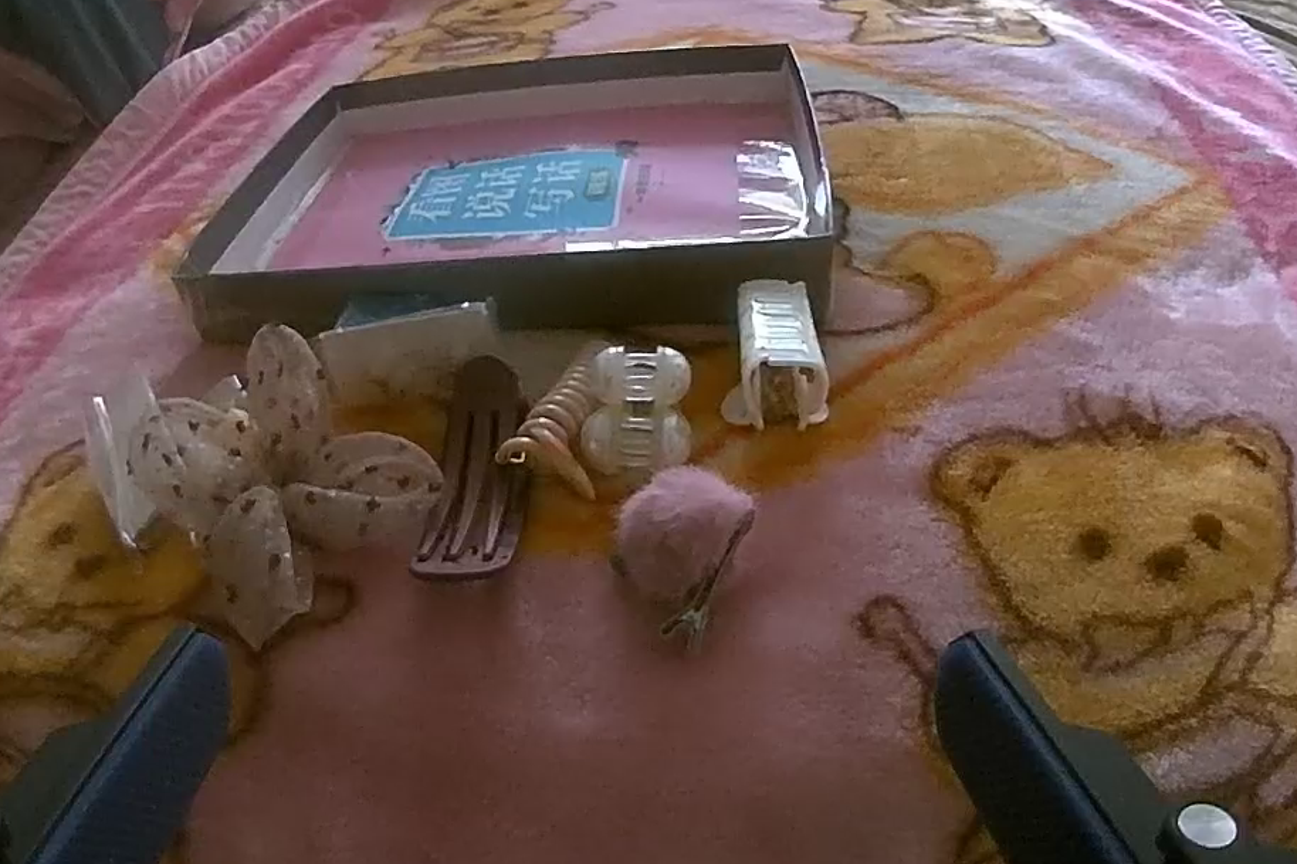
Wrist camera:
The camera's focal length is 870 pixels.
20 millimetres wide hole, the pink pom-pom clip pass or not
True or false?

false

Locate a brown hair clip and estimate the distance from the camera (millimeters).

(471, 493), 291 millimetres

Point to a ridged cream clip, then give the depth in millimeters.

(774, 346), 287 millimetres

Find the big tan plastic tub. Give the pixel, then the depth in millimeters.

not visible

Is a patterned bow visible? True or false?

true

